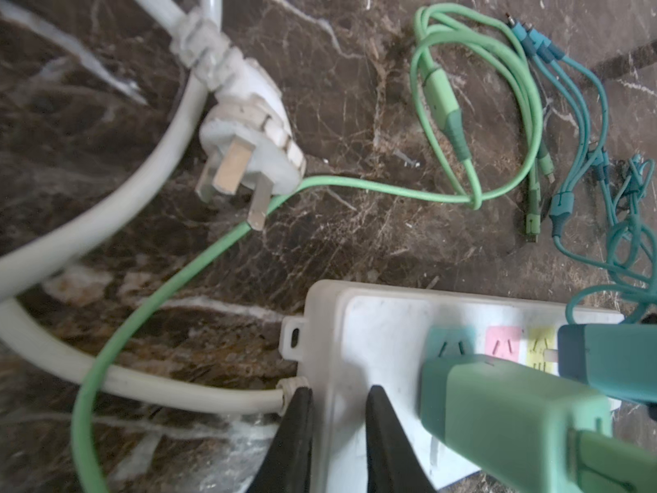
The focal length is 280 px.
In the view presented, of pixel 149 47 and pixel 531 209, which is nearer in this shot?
pixel 149 47

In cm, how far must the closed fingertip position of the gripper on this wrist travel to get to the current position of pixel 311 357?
1.7

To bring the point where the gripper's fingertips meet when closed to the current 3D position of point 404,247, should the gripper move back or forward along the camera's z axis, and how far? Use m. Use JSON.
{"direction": "forward", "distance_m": 0.051}

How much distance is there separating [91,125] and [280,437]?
0.099 metres

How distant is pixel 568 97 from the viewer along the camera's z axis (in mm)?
240

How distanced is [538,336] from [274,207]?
6.42 inches

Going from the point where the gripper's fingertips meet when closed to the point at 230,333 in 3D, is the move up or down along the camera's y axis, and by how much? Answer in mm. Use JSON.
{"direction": "up", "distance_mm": 20}

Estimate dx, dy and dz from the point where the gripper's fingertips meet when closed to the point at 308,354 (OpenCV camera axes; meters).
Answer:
(-0.011, -0.012, 0.008)

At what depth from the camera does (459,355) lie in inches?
4.71

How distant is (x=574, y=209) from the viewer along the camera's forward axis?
0.256 metres

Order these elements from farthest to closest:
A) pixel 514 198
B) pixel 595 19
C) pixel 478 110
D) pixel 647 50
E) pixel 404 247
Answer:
pixel 647 50 → pixel 595 19 → pixel 514 198 → pixel 478 110 → pixel 404 247

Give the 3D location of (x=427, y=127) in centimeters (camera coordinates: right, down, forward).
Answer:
(5.4, -6.1, 14.9)

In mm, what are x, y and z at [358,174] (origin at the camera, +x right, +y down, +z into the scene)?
(15, -32, 131)

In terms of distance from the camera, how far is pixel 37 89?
0.079 m

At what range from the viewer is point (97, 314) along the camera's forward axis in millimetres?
85

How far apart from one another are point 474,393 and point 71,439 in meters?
0.123

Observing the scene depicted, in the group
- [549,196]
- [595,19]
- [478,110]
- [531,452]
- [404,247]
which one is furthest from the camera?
[595,19]

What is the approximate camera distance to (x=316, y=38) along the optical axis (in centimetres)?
12.0

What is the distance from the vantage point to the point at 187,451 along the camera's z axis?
97mm

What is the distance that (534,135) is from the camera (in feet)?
0.548

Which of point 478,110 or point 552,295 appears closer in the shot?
point 478,110

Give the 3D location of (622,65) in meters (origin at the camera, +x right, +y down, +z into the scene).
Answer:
(0.363, -0.209, 0.326)

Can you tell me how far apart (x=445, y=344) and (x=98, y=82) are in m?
0.150

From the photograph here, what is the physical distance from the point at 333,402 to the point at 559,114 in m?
0.300

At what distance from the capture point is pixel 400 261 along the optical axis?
0.474 ft

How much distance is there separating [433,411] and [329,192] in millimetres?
93

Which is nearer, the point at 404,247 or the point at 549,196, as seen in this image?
the point at 404,247
